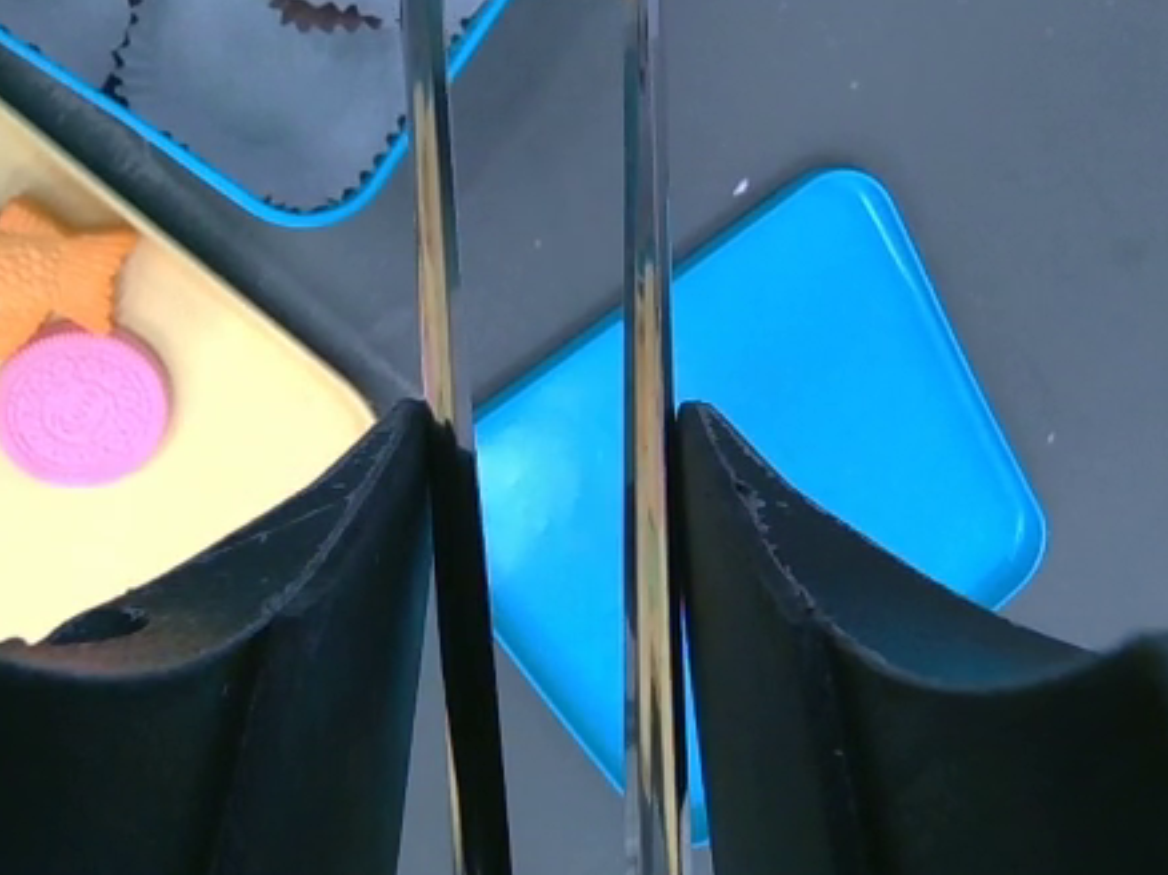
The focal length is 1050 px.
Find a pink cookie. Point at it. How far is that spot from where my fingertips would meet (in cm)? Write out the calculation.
Where the fingertips would meet: pixel (557, 426), depth: about 14.9 cm
Pink cookie: pixel (78, 396), depth: about 27.9 cm
Ahead = object depth - fingertip depth = 27.9 - 14.9 = 13.0 cm
Right of the fingertips: about -13.2 cm
Down from the fingertips: about 1.0 cm
Straight-line distance = sqrt(ahead^2 + right^2 + down^2) = sqrt(13.0^2 + (-13.2)^2 + 1.0^2) = 18.6 cm
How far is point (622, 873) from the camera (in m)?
0.373
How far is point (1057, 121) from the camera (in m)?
0.374
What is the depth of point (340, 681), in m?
0.081
